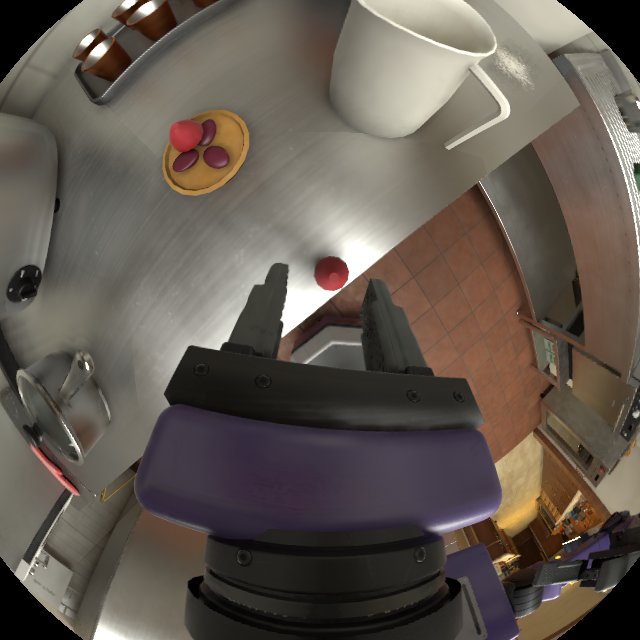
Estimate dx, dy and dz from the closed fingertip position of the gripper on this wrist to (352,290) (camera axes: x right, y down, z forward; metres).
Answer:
(0.151, -0.122, 0.982)

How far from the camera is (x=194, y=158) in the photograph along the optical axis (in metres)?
0.154

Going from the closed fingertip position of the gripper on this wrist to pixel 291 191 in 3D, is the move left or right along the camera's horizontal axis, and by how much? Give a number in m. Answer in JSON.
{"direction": "left", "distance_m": 0.029}

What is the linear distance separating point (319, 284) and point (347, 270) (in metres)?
0.027

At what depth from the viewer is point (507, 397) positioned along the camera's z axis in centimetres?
142.3

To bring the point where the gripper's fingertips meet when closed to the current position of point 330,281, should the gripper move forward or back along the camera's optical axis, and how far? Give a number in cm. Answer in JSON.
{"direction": "forward", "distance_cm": 3.5}

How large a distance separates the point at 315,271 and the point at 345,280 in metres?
0.028

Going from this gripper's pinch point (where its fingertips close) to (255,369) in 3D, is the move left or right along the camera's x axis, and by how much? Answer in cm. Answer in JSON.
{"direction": "left", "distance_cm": 2.2}

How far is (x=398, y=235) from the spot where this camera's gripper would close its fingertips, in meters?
0.105

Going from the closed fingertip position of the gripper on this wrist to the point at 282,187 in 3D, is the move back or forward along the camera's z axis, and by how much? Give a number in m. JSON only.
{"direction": "forward", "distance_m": 0.037}

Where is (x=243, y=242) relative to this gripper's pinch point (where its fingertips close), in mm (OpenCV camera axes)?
(-74, -51, 51)

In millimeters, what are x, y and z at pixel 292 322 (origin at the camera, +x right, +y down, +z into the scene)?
(-26, 2, 229)

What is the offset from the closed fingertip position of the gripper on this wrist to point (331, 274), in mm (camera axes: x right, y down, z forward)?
(5, -16, 33)

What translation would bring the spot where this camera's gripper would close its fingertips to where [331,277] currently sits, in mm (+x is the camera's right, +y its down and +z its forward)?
(5, -14, 34)

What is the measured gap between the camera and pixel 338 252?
21.0 cm

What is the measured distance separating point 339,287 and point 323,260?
0.027 metres

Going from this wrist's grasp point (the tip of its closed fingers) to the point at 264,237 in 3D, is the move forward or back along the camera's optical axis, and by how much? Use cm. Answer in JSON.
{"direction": "forward", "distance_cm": 5.1}

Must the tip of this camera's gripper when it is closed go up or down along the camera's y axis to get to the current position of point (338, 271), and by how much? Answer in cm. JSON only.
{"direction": "up", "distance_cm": 1.9}

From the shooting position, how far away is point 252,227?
200 mm

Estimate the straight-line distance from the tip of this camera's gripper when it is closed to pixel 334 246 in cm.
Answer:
7.3
